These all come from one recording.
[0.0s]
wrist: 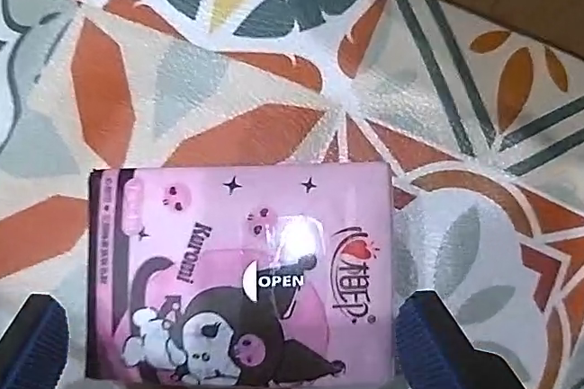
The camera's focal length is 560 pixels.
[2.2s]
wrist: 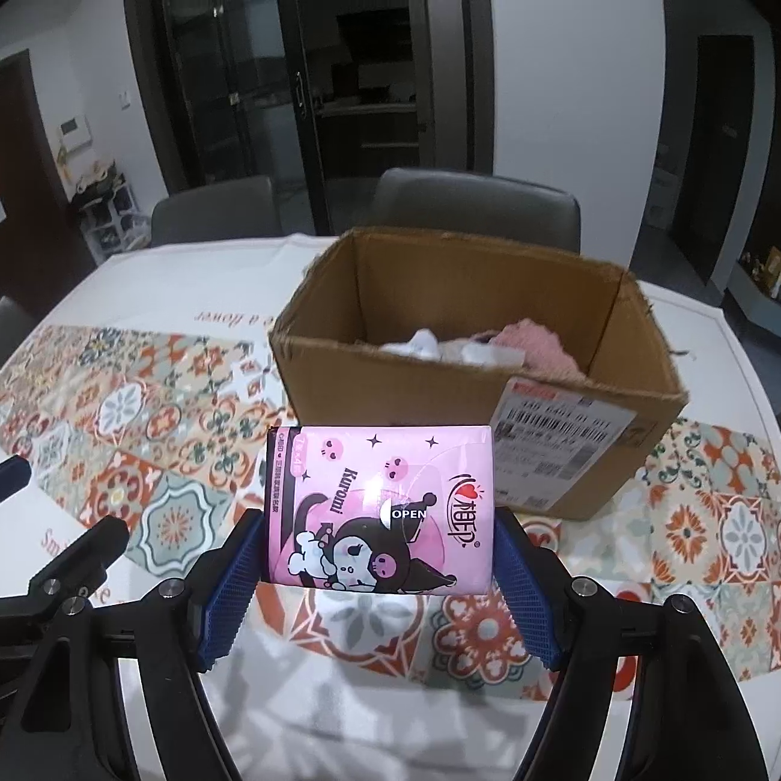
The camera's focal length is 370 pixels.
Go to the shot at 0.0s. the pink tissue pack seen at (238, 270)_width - 6.9cm
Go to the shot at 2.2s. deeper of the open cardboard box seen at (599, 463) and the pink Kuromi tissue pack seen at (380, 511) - the open cardboard box
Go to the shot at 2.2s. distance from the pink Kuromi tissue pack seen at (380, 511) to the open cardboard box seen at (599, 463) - 16.4cm
